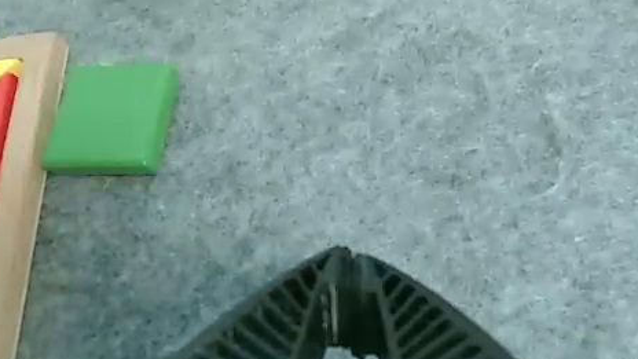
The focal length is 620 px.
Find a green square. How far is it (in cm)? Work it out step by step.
Location: (116, 107)
Opposite edges: (55, 118), (169, 118)
Apparent size = 169 - 55 = 114 px
True size: about 3.6 cm
Distance from the camera = focal length * true size / apparent size = 620 * 3.6 / 114 = 19.6 cm
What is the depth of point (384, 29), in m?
0.203
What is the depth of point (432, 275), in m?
0.167
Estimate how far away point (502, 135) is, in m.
0.181
